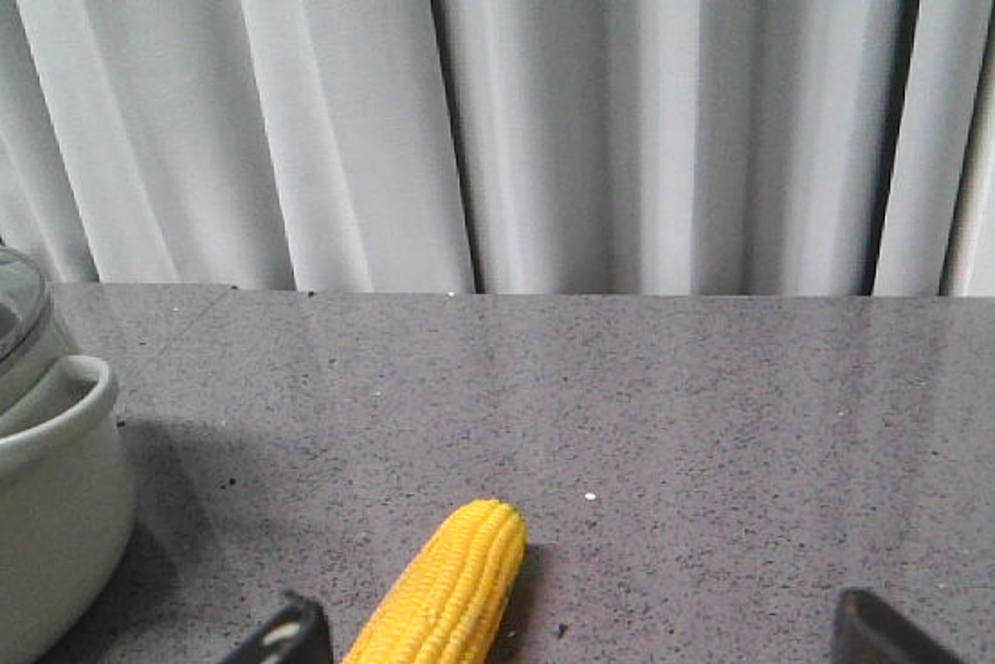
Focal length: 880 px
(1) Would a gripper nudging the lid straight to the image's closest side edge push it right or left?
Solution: left
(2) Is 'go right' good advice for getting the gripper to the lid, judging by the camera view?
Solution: no
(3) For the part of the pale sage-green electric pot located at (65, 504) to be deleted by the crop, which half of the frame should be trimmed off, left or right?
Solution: left
